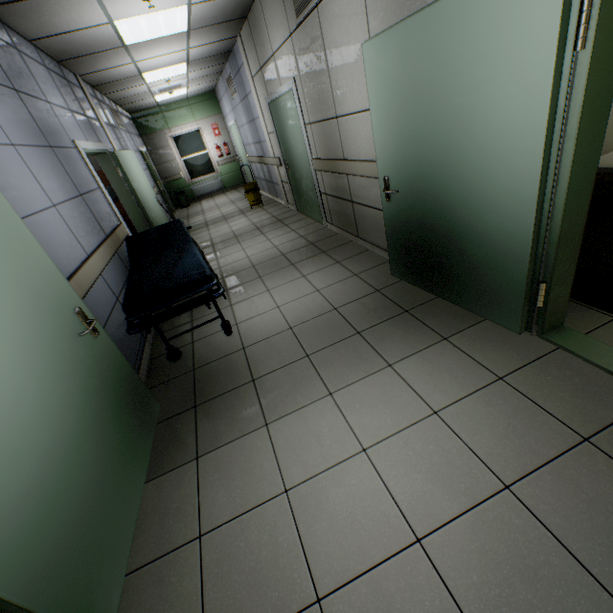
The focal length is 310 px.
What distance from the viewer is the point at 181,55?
5918 mm

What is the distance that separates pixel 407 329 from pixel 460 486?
1295 mm

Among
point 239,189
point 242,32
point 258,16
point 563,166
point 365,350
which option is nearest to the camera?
point 563,166

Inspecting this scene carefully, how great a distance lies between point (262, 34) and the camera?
4.73 meters

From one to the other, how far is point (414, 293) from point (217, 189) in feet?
36.8

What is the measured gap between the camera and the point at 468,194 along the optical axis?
2076mm

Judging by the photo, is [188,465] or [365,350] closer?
[188,465]

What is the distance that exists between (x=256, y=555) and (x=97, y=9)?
212 inches

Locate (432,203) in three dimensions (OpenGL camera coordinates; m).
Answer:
(0.98, 0.81, -2.40)

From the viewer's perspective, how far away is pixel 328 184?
467cm

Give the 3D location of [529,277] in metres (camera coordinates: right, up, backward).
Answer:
(1.43, 0.19, -1.97)

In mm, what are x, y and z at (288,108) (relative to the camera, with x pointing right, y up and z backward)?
(-284, 3171, -4914)

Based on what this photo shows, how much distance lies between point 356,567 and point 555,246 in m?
2.01

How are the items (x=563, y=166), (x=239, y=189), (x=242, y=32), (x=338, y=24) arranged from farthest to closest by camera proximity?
(x=239, y=189)
(x=242, y=32)
(x=338, y=24)
(x=563, y=166)

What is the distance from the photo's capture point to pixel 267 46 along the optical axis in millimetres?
4750

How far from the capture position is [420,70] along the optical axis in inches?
78.8

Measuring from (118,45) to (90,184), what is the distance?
2523 mm

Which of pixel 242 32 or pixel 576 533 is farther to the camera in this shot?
pixel 242 32

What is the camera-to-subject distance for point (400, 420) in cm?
191

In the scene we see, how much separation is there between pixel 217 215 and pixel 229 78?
345 centimetres

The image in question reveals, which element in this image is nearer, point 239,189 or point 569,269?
point 569,269

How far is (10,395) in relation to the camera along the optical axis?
1.29 meters

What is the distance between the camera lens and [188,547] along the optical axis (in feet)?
5.29
